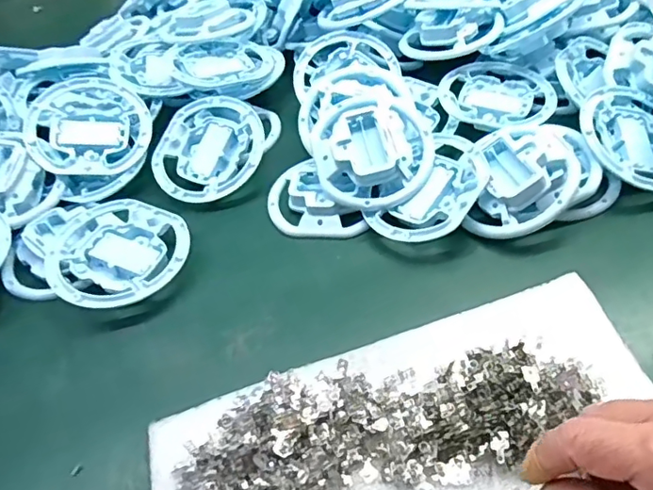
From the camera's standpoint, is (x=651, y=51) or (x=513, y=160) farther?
(x=651, y=51)

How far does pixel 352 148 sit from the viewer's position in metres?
0.440

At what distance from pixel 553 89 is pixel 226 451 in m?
0.421

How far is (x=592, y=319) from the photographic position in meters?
0.352

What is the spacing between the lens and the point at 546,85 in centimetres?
50.4

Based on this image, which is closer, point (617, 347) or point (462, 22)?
point (617, 347)

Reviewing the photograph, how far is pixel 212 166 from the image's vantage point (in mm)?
508

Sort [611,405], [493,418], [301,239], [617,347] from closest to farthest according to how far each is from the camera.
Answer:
[611,405], [493,418], [617,347], [301,239]

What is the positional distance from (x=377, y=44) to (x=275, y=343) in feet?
1.108

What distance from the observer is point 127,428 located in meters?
0.358

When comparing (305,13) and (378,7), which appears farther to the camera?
(305,13)

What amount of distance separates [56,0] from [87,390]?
73.6 cm

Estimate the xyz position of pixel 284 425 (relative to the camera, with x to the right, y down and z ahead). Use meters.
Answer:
(-0.024, 0.105, 0.316)

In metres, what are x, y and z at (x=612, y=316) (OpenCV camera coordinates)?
(0.202, 0.050, 0.366)

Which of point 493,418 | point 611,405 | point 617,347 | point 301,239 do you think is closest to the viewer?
point 611,405

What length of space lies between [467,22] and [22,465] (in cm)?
51.8

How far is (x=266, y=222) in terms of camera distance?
0.470m

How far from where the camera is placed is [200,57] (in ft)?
1.918

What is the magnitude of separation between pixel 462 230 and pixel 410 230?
50 millimetres

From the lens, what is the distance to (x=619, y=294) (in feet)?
1.226

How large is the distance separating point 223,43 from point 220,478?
464 millimetres

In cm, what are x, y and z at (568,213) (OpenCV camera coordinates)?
(19.7, -2.6, 42.6)

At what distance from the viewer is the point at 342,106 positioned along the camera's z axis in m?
0.468
